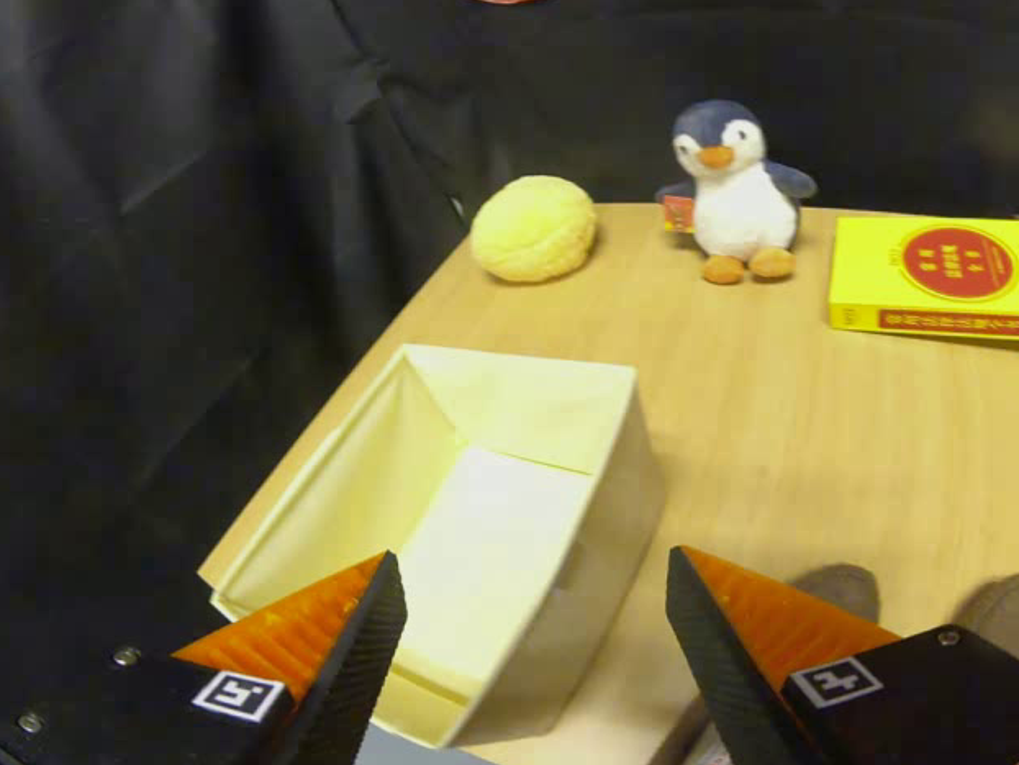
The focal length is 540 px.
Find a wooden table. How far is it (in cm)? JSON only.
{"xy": [883, 452], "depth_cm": 36.7}
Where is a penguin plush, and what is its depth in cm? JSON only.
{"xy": [741, 194], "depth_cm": 53.1}
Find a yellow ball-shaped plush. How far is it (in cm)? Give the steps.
Pixel: (533, 228)
Edges: (471, 230), (598, 230)
Size in pixels = 598 - 471 = 127 px
Actual size ≈ 16.1 cm
Depth = focal length × actual size / size in pixels = 540 × 16.1 / 127 = 68.5 cm
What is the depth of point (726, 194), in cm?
54.0
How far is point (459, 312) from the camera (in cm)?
72.6
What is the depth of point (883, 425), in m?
0.384
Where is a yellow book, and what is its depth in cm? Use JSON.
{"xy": [947, 280], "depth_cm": 40.3}
